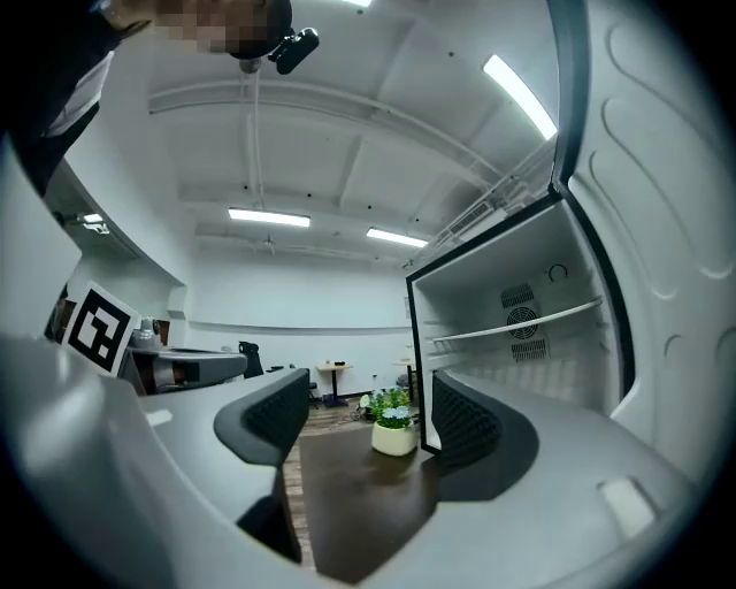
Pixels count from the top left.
**Question:** Which of these two is further from the camera: the spot at pixel x=368, y=239, the small potted plant @ x=393, y=433?
**Answer:** the spot at pixel x=368, y=239

**Question:** Distance of the spot at pixel x=358, y=213 from the lens? Round it.
**Answer:** 2.9 meters

**Question:** depth of the spot at pixel x=437, y=144
Round it.
**Answer:** 1.9 meters

**Question:** What depth does the camera see the spot at pixel x=305, y=169 at? Round it.
**Answer:** 2.1 meters

**Question:** The spot at pixel x=288, y=320 — depth? Round it.
**Answer:** 3.1 meters

